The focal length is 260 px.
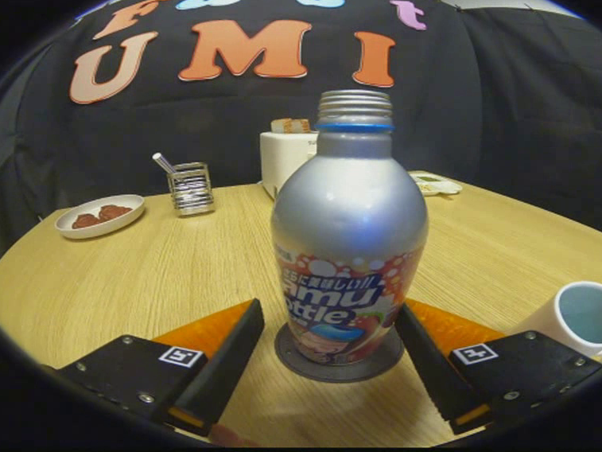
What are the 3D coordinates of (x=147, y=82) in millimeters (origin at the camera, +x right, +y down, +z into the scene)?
(-358, -363, 426)

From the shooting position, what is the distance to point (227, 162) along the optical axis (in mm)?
572

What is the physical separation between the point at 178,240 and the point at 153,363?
9.73 inches

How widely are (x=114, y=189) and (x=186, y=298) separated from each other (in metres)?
0.526

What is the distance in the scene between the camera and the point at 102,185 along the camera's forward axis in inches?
20.09

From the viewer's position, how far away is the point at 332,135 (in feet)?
0.279

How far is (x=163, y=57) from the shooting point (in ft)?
1.325

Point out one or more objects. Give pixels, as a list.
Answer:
- bottle (349, 236)
- white cup (588, 316)
- white toaster (282, 157)
- dark round coaster (337, 373)
- white plate (100, 217)
- small wire holder (191, 189)

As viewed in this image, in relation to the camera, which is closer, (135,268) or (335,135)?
(335,135)

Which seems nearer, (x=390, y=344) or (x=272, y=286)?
(x=390, y=344)

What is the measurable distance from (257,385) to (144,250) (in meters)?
0.228

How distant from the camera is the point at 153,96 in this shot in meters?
0.450

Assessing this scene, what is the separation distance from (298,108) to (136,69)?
41.7 centimetres

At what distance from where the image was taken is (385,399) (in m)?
0.104

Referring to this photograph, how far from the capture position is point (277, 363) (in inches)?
5.40

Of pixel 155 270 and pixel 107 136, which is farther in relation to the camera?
pixel 107 136

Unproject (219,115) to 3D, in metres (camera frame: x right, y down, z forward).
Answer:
(-0.188, -0.281, 0.520)

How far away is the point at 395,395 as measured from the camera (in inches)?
4.16
